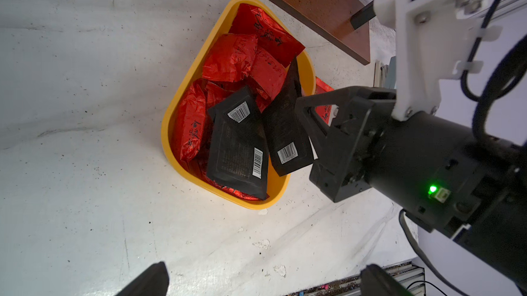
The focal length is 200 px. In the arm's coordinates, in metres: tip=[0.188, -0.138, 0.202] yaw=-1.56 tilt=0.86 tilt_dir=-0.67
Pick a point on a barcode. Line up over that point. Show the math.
Barcode: at (257, 163)
Spot straight below the gripper: (175, 227)
Gap right in the picture: about 0.080 m
Gap up in the picture: about 0.073 m
Picture right, in the arm's axes = (cos(yaw), sin(yaw)) = (cos(-1.56), sin(-1.56)) = (0.011, -1.000)
Picture up, in the arm's axes = (-sin(yaw), cos(yaw)) = (1.000, 0.011)
Move = gap right * picture right + gap up * picture up = 0.080 * (0.011, -1.000) + 0.073 * (1.000, 0.011) = (0.074, -0.079) m
Goal = tip + move = (0.188, -0.138) + (0.074, -0.079) = (0.262, -0.217) m
Length of the move = sqrt(0.074^2 + (-0.079)^2) = 0.108 m
Lined up before the move (within 0.02 m)? 0.108 >= 0.02, so no
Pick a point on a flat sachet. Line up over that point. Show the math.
Flat sachet: at (287, 131)
Spot straight below the gripper: (175, 227)
Gap right in the picture: about 0.092 m
Gap up in the picture: about 0.104 m
Picture right, in the arm's axes = (cos(yaw), sin(yaw)) = (cos(-1.56), sin(-1.56)) = (0.011, -1.000)
Picture up, in the arm's axes = (-sin(yaw), cos(yaw)) = (1.000, 0.011)
Move = gap right * picture right + gap up * picture up = 0.092 * (0.011, -1.000) + 0.104 * (1.000, 0.011) = (0.105, -0.091) m
Goal = tip + move = (0.188, -0.138) + (0.105, -0.091) = (0.293, -0.229) m
Length of the move = sqrt(0.105^2 + (-0.091)^2) = 0.139 m
Lined up before the move (within 0.02 m)? 0.139 >= 0.02, so no
